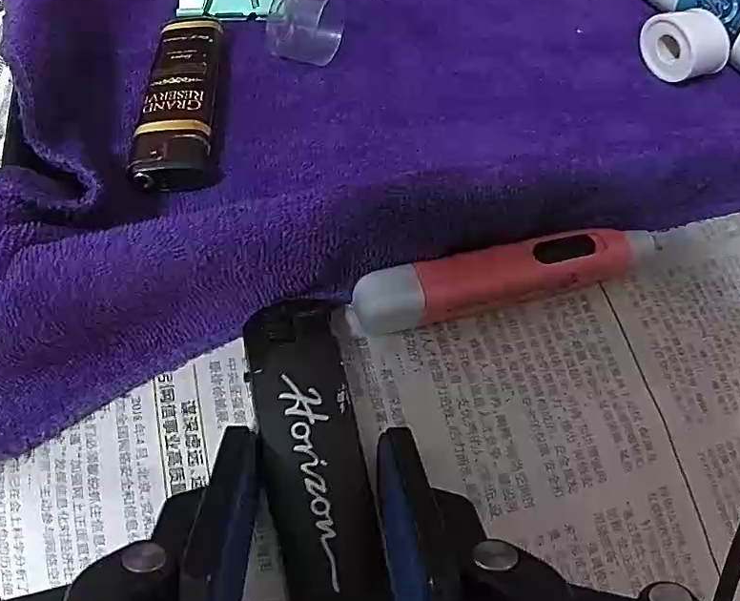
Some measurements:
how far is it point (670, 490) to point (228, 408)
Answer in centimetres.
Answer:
11.0 cm.
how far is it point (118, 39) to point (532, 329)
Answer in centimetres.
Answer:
17.8 cm.
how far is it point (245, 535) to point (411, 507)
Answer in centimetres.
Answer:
3.1 cm.
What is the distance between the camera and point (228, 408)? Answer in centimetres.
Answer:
13.0 cm.
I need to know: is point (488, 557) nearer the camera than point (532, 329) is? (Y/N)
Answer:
Y.
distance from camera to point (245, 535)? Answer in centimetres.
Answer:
9.7 cm.
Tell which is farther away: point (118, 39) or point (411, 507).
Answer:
Point (118, 39).
